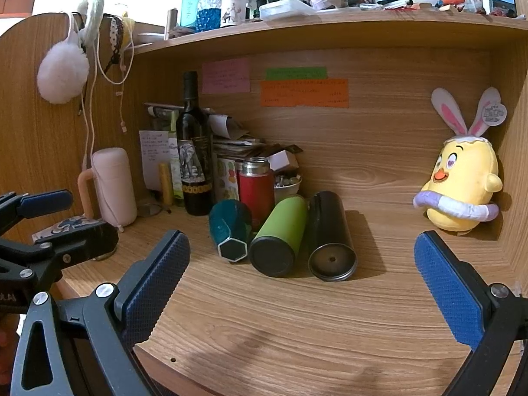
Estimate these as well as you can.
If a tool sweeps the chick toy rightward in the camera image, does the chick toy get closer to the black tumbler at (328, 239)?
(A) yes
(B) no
B
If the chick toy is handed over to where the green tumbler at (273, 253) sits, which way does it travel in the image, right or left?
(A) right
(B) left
B
